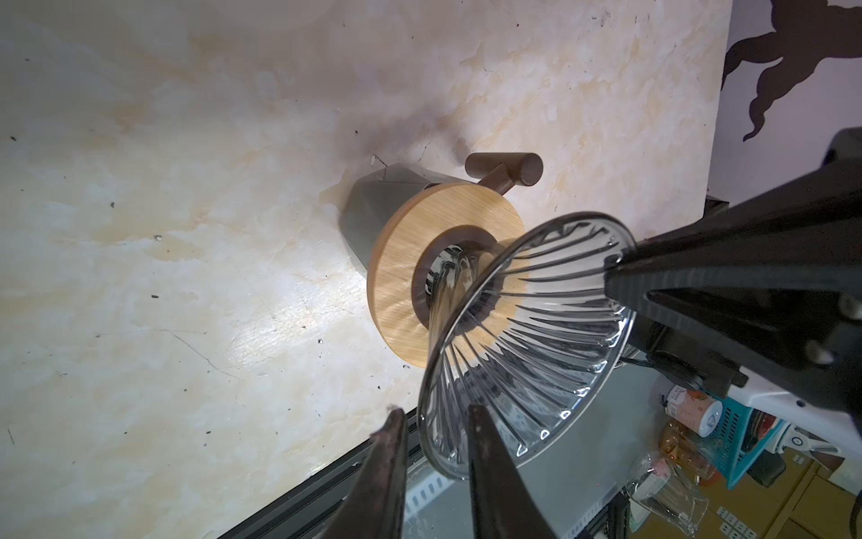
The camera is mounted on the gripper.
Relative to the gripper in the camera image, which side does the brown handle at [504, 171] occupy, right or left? right
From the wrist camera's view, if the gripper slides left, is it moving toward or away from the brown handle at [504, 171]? away from
